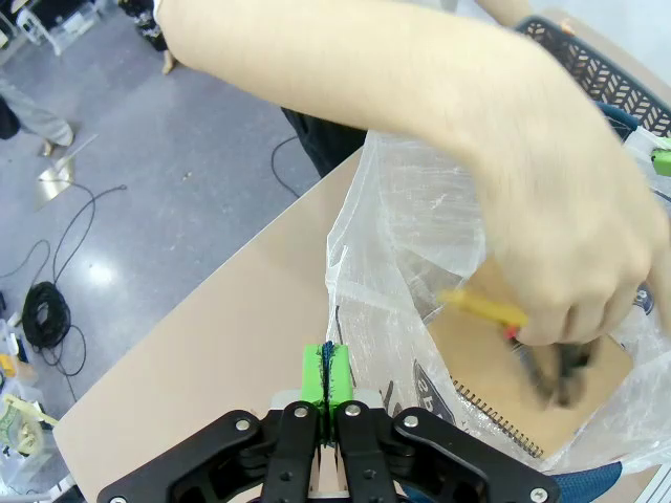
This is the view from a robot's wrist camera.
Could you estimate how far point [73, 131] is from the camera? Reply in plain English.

The depth at point [73, 131] is 1.98 m.

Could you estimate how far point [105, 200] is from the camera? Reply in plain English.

The depth at point [105, 200] is 1.70 m.

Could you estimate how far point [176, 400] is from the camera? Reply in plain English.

The depth at point [176, 400] is 0.42 m.

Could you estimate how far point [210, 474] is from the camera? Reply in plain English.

The depth at point [210, 474] is 0.09 m.

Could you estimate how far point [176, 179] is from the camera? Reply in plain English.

The depth at point [176, 179] is 1.65 m.

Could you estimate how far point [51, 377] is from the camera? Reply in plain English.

The depth at point [51, 377] is 1.43 m.

